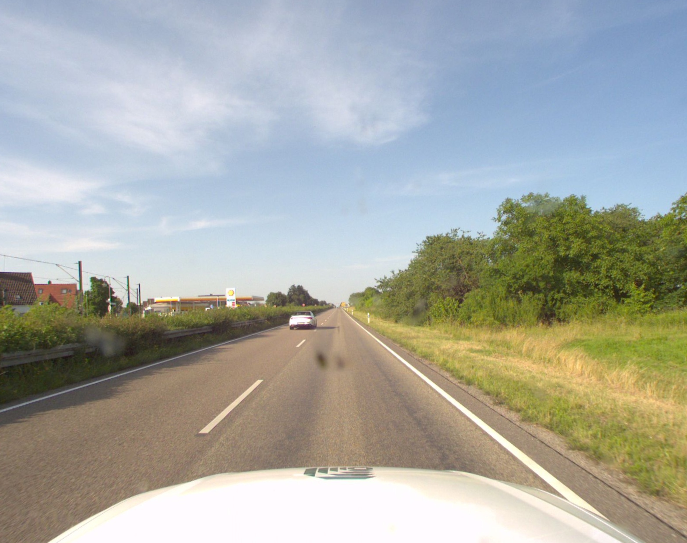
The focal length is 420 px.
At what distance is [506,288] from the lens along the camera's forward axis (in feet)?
98.8

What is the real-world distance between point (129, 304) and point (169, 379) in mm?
51505

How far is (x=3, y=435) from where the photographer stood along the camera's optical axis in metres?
5.09

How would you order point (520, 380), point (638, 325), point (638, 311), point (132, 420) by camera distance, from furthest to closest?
point (638, 311) > point (638, 325) > point (520, 380) > point (132, 420)

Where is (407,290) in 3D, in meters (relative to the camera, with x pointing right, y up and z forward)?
(6.46, -2.05, 43.39)

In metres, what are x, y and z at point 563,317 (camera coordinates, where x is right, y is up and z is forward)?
(15.15, -3.21, 29.45)

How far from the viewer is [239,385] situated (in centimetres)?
842

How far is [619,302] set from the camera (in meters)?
31.4

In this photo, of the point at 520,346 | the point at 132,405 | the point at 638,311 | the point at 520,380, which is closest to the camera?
the point at 132,405

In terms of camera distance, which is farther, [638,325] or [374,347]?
[638,325]

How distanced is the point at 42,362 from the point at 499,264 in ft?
94.1

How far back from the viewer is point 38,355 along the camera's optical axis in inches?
347

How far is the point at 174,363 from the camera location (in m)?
12.0

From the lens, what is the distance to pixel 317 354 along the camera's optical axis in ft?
46.4

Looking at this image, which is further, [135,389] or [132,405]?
[135,389]

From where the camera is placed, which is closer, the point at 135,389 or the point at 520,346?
the point at 135,389

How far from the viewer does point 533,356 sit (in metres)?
14.9

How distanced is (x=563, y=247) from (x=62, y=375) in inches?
1265

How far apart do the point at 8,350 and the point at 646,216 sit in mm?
53422

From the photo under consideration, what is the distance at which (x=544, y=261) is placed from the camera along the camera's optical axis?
30.5 metres

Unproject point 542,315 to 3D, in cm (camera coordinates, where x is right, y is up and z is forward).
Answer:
(1433, -327, 3079)

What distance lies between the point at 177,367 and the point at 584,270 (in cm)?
3180

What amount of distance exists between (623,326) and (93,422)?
84.8 feet
